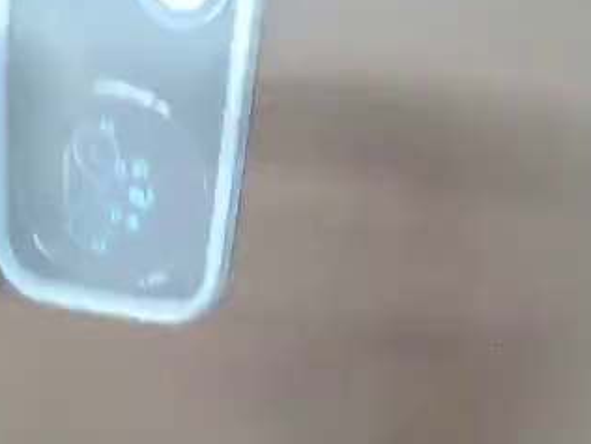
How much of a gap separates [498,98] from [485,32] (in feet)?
0.09

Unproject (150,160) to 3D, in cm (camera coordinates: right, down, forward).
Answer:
(-6.5, -2.7, 33.0)

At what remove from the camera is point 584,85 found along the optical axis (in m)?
0.31

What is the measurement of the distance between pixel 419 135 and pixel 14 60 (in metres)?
0.18

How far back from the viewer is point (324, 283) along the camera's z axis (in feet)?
1.12

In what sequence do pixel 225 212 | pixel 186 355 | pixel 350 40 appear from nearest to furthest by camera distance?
1. pixel 350 40
2. pixel 225 212
3. pixel 186 355

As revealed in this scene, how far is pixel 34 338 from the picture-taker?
362 millimetres

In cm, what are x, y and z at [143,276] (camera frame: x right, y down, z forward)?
(-7.3, 2.6, 34.7)

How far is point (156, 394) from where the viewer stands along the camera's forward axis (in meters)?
0.37

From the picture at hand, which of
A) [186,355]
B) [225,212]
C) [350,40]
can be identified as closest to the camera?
[350,40]

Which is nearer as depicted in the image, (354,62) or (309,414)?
(354,62)

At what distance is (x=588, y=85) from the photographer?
0.31 metres

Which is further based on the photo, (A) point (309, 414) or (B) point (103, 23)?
(A) point (309, 414)

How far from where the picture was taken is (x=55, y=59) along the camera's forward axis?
0.32 meters

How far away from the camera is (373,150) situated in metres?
0.32

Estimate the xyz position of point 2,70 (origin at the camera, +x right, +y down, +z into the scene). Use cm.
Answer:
(-12.9, -6.6, 32.2)

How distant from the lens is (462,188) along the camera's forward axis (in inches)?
12.70

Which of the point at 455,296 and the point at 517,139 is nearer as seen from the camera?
the point at 517,139

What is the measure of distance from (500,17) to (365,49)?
5.5cm

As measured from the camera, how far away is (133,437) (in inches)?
14.81

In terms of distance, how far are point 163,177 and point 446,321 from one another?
14.8cm

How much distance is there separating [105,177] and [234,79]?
0.07 m
